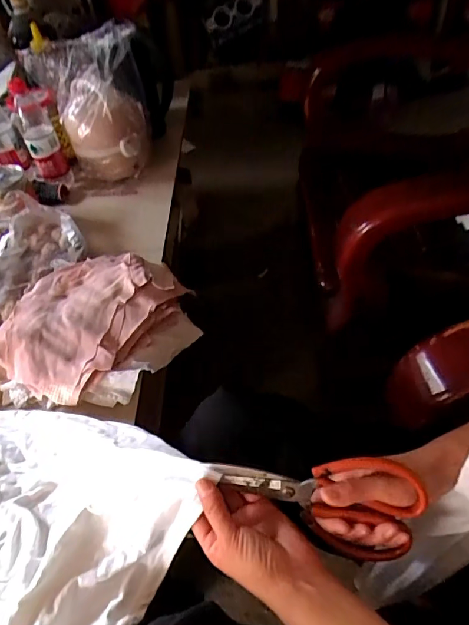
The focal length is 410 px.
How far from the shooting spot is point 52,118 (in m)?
0.83

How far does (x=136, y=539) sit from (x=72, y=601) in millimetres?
79

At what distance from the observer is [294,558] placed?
358 mm

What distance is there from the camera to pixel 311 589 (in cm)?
34.2

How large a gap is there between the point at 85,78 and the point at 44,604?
82.7 cm

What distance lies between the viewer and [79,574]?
420 mm

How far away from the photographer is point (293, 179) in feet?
4.92

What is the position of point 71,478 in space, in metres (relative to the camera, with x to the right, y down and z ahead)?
(-0.193, 0.196, 0.491)

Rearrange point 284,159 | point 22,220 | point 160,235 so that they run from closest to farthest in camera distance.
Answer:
point 22,220 → point 160,235 → point 284,159

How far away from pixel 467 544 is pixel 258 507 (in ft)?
0.67

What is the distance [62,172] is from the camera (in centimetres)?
87.2

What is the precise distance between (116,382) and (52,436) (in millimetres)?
103

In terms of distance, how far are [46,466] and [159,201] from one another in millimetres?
558

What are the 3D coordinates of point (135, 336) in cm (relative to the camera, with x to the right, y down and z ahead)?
(-14.3, 3.4, 59.8)

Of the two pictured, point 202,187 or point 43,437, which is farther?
point 202,187

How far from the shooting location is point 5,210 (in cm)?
76.9

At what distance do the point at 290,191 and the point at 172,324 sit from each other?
1049 millimetres

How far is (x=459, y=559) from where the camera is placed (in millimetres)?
414

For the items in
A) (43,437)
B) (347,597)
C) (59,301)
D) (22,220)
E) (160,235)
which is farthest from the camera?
(160,235)

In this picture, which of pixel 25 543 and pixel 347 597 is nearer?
pixel 347 597

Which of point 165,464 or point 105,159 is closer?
point 165,464

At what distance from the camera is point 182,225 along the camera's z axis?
4.447 ft

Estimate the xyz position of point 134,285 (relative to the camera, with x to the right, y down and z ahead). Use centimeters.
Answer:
(-15.0, -4.0, 62.0)
